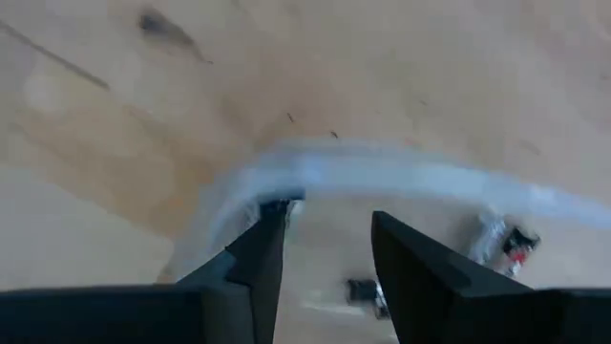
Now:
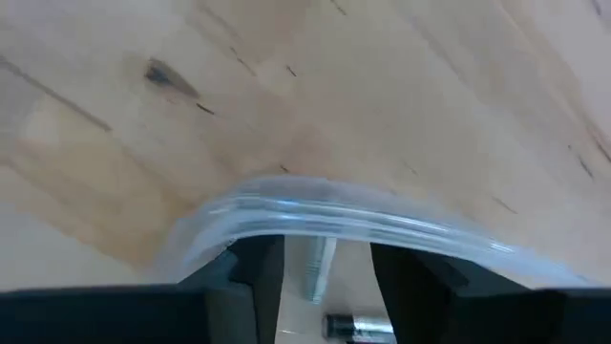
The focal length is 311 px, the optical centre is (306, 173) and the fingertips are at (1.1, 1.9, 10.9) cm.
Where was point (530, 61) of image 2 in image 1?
out of view
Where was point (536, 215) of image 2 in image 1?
[562, 156]
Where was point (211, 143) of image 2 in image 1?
[214, 96]
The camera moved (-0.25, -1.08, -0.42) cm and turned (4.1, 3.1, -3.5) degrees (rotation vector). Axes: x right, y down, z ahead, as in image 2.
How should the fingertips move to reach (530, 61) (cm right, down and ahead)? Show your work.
Same point in image 1: out of view, so can't triangulate
Estimated depth ≈ 11.3 cm
Right of the camera = (x − centre x) × depth ÷ focal length = (530 − 306) × 11.3 ÷ 311 = 8.1 cm
Down from the camera = (y − centre y) × depth ÷ focal length = (61 − 173) × 11.3 ÷ 311 = -4.1 cm
From the fingertips = (right, down, depth) − fingertips = (8.1, -4.1, 11.3) − (1.1, 1.9, 10.9) = (7.0, -6.0, 0.4) cm
Would the fingertips close on that exact spot? no
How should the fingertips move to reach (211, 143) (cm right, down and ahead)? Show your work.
Same point in image 1: (214, 96)
Lens distortion: small
Corrected for the turn = (214, 96) rotated by (-4.1, -3.1, 3.5) degrees = (201, 112)
Disparity in y = 112 − 143 = -31 px
Pixels from centre = 112 − 173 = -61 px
Depth = (focal length × move down − pixels from centre × move ahead) ÷ disparity = (311 × (-1.08) − (-61) × (-0.42)) ÷ (-31) = (-335.88 − 25.62) ÷ (-31) = -361.5 ÷ (-31) = 11.7 cm
Right of the camera = (x − centre x) × depth ÷ focal length = (211 − 306) × 11.7 ÷ 311 = -3.6 cm
Down from the camera = (y − centre y) × depth ÷ focal length = (143 − 173) × 11.7 ÷ 311 = -1.1 cm
From the fingertips = (right, down, depth) − fingertips = (-3.6, -1.1, 11.7) − (1.1, 1.9, 10.9) = (-4.7, -3.0, 0.8) cm
Would the fingertips close on that exact spot? no
